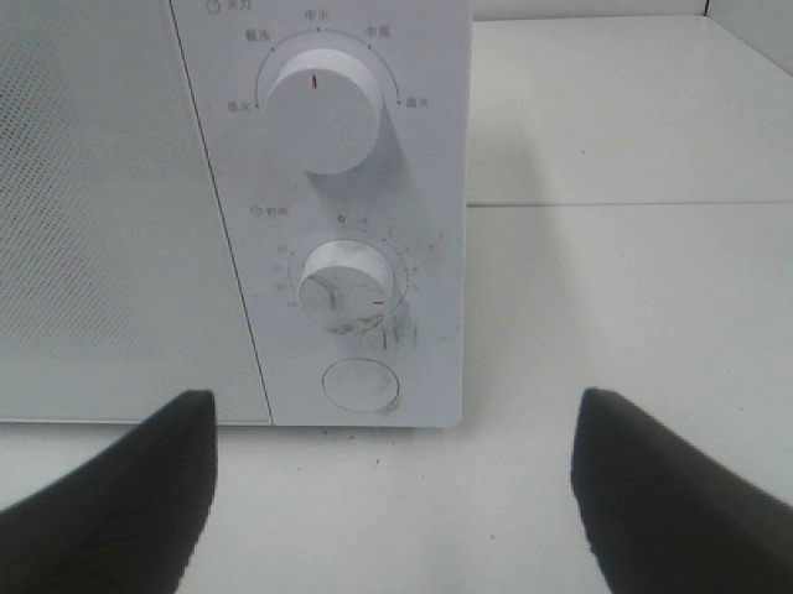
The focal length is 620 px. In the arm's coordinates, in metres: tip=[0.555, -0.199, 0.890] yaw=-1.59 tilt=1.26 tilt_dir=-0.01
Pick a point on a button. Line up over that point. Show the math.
Button: at (361, 385)
Going straight down, the gripper lands: below the image
Gap right in the image ≈ -0.017 m
Gap up in the image ≈ 0.118 m
Image right, in the arm's axes = (cos(yaw), sin(yaw)) = (cos(-1.59), sin(-1.59)) = (-0.019, -1.000)
Image up, in the arm's axes = (-sin(yaw), cos(yaw)) = (1.000, -0.019)
Move = gap right × image right + gap up × image up = -0.017 × (-0.019, -1.000) + 0.118 × (1.000, -0.019) = (0.118, 0.015) m
New position = tip + move = (0.555, -0.199) + (0.118, 0.015) = (0.673, -0.184) m
Length of the move = √(0.118² + 0.015²) = 0.119 m
Lined up to begin with (within 0.02 m)? 0.119 ≥ 0.02, so no
